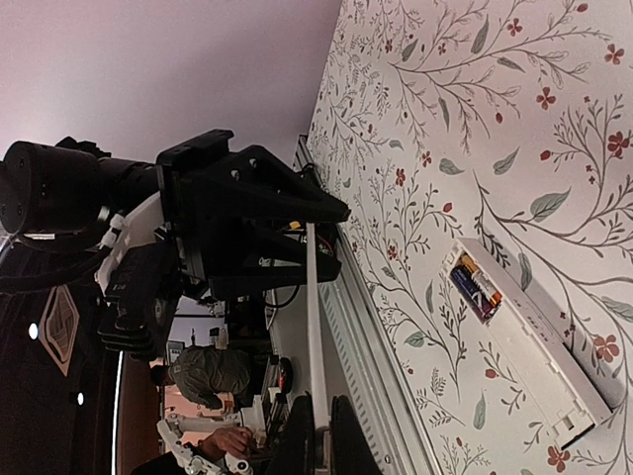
pixel (192,58) depth (inches): 21
depth margin pixel (225,337) over pixel (184,78) (inches): 117
pixel (243,74) distance from viewpoint (inches): 23
